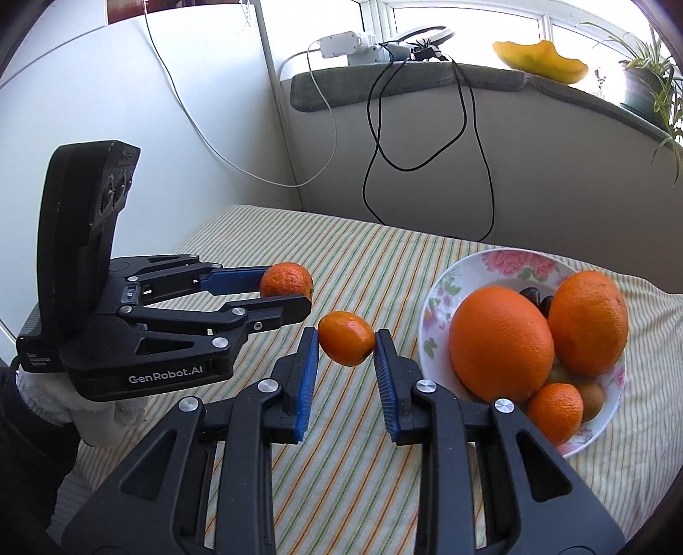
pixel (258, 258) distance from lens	29.8 cm
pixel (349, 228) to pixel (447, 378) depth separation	16.9 cm
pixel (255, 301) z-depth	13.8 cm
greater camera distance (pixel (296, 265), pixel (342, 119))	pixel (342, 119)
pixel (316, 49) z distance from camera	40.7 cm
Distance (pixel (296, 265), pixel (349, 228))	15.3 cm
